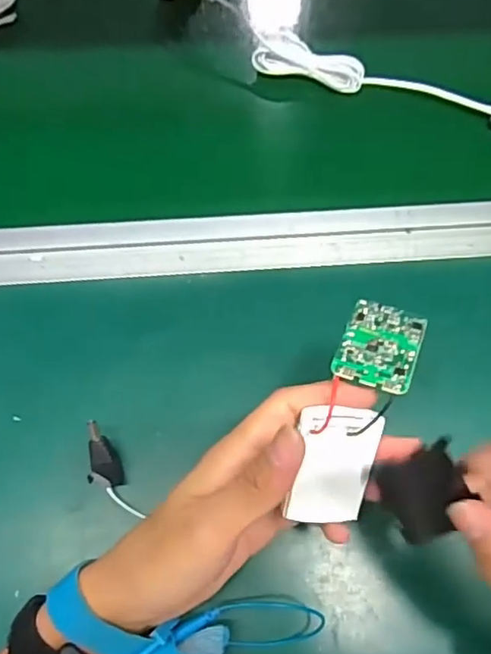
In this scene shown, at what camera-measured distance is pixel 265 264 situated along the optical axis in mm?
409

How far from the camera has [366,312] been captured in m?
0.286

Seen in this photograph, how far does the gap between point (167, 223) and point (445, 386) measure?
21.6 cm

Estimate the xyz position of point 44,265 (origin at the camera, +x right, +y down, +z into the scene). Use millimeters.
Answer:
(-133, -37, 411)

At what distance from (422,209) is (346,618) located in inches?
10.85

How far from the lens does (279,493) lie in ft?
0.740

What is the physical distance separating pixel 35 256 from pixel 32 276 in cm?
1.4

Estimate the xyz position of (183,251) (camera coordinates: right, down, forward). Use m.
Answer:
(-0.040, -0.046, 0.407)

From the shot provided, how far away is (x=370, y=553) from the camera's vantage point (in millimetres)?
342

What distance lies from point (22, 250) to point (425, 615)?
1.161 feet

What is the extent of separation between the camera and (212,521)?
22.4 cm

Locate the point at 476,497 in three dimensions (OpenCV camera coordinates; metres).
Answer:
(0.089, 0.066, 0.214)

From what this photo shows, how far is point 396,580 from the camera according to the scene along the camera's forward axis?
0.338 meters

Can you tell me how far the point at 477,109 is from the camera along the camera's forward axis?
1.508 ft

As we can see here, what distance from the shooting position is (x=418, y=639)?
1.070 feet

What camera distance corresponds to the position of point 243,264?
16.00 inches

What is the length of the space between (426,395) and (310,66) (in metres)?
0.251
